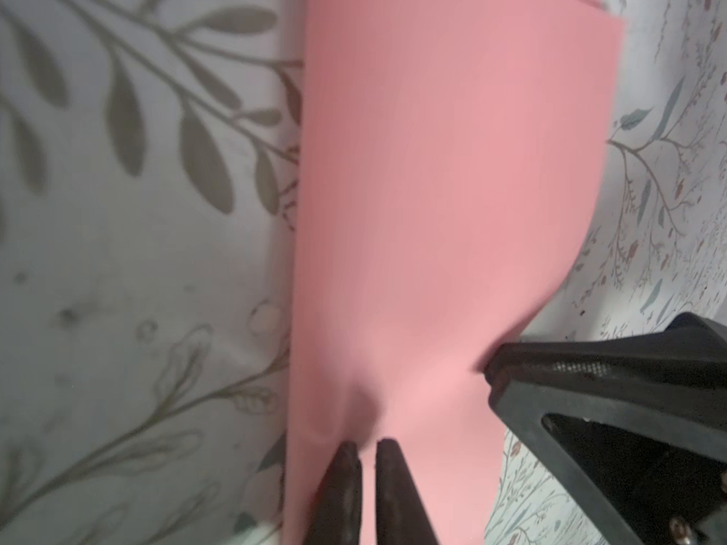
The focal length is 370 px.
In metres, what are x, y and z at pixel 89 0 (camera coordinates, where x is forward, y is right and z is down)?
(0.040, -0.030, -0.028)

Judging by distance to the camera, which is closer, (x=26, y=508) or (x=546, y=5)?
(x=26, y=508)

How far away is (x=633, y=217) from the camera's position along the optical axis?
6.77 inches

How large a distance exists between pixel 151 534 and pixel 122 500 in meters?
0.011

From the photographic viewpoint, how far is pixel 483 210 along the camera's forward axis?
93mm

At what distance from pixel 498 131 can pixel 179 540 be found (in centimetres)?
10.7

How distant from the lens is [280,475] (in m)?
0.087

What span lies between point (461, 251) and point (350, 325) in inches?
1.37

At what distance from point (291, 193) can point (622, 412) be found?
0.108 m

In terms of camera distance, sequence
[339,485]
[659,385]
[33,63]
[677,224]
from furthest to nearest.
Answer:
[677,224] → [659,385] → [339,485] → [33,63]

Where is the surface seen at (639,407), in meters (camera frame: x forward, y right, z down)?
(0.101, 0.077, 0.035)

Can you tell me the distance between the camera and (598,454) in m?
0.122

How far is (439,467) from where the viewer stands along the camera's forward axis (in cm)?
13.2

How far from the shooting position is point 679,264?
27.1cm

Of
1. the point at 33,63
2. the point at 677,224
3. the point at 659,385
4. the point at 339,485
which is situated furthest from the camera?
the point at 677,224

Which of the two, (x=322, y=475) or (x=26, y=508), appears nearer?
(x=26, y=508)

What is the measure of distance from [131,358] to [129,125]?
32 mm

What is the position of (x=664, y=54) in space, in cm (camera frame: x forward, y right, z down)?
(13.0, 11.3, -7.7)

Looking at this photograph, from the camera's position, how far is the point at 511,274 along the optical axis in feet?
0.375

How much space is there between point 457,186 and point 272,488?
0.254 ft

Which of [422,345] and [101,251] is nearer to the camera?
[101,251]

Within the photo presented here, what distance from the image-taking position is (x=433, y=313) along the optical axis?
0.095 m

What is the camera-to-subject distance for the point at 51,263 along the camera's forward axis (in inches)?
1.84
